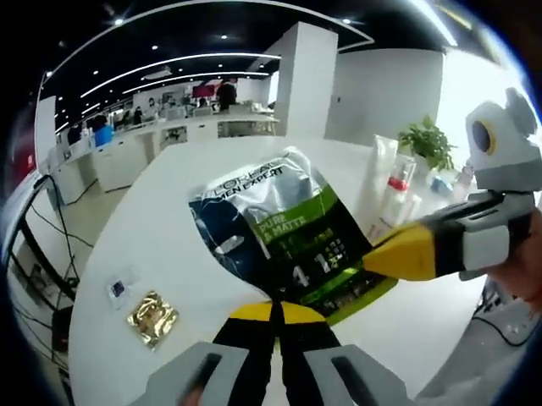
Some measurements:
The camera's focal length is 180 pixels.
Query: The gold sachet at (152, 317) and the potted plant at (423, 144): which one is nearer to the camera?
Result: the gold sachet
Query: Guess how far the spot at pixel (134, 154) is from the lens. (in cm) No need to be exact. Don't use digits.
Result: one hundred seventy-four centimetres
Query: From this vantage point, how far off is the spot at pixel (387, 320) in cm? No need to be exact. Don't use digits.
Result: eighteen centimetres
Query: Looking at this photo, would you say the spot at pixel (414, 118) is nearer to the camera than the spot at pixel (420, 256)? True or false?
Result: false
